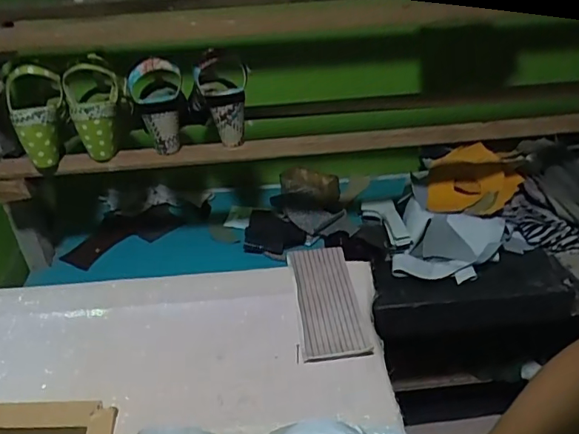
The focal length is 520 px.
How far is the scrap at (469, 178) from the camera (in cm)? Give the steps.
Endpoints: (427, 178), (523, 178)
True span ≈ 18.4 cm
Span in the image = 523 − 427 = 96 px
Distance from the camera = focal length × true span ÷ span in the image = 520 × 18.4 ÷ 96 = 99.7 cm
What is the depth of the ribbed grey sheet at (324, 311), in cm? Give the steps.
Endpoints: (320, 248), (338, 358)
True span ≈ 14.7 cm
Span in the image = √((338 − 320)² + (358 − 248)²) = 111 px
Distance from the camera = focal length × true span ÷ span in the image = 520 × 14.7 ÷ 111 = 68.9 cm
